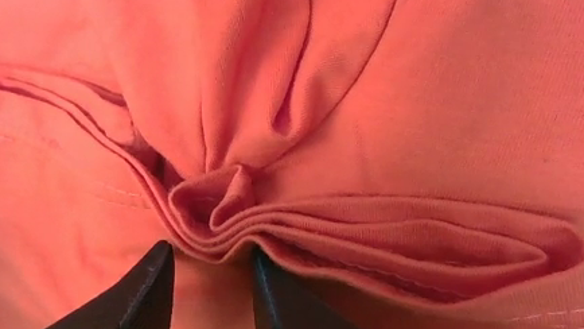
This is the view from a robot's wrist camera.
[INFO] the orange t-shirt at pixel (404, 58) sideways distance from gripper: Right 4.4 centimeters.
[INFO] the orange t-shirt at pixel (404, 58) forward distance from tips along the gripper's axis: 1.3 centimeters.
